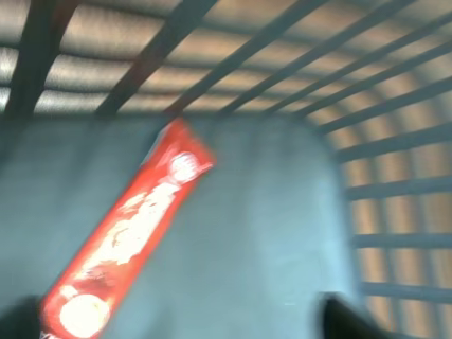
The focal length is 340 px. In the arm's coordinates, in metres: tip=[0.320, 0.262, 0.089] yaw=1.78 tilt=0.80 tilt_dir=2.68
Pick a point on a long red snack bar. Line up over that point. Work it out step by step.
Long red snack bar: pixel (125, 238)
Spot straight below the gripper: (90, 282)
Gap right in the picture ≈ 0.017 m
Gap up in the picture ≈ 0.021 m
Picture right, in the arm's axes = (cos(yaw), sin(yaw)) = (cos(1.78), sin(1.78)) = (-0.208, 0.978)
Picture up, in the arm's axes = (-sin(yaw), cos(yaw)) = (-0.978, -0.208)
Move = gap right × picture right + gap up × picture up = 0.017 × (-0.208, 0.978) + 0.021 × (-0.978, -0.208) = (-0.024, 0.012) m
Goal = tip + move = (0.320, 0.262) + (-0.024, 0.012) = (0.296, 0.274) m
Distance to move = √((-0.024)² + 0.012²) = 0.027 m
Lined up before the move (within 0.02 m)? 0.027 ≥ 0.02, so no
